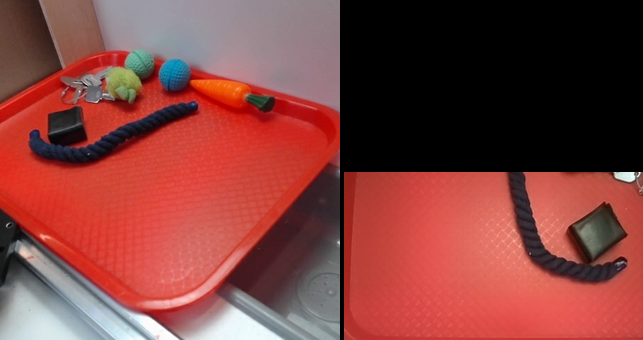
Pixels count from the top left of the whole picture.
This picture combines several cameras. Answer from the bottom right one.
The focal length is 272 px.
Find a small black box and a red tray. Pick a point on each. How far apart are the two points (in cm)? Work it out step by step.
Small black box: pixel (597, 232), depth: about 27.2 cm
Red tray: pixel (435, 303), depth: about 28.7 cm
Difference in the image plane: about 18.3 cm
Depth difference = 28.7 - 27.2 = 1.5 cm
Distance = sqrt(difference in the image plane^2 + depth difference^2) = sqrt(18.3^2 + 1.5^2) = 18.4 cm
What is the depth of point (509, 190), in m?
0.295
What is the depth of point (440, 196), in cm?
29.4
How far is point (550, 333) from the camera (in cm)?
28.7
